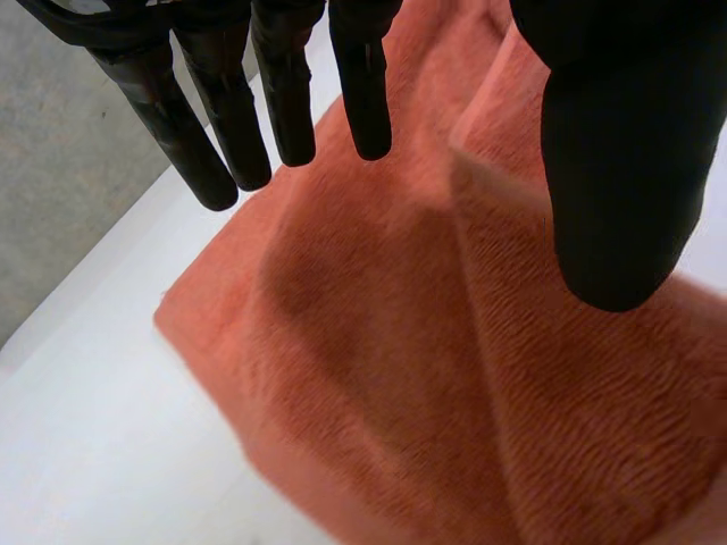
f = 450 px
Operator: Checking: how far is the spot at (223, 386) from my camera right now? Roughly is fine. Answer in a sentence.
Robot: I'd say 23 centimetres.
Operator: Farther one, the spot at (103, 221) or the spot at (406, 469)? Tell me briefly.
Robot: Probably the spot at (103, 221).
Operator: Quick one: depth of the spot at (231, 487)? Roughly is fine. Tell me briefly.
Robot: Depth: 19 centimetres.
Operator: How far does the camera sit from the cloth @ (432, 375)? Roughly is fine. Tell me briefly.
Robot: About 16 centimetres.
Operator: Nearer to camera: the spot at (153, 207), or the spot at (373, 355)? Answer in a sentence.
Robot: I'd say the spot at (373, 355).
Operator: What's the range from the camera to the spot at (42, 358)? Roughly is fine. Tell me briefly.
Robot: About 45 centimetres.
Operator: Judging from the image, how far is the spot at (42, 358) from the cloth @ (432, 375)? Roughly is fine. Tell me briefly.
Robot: Around 46 centimetres.
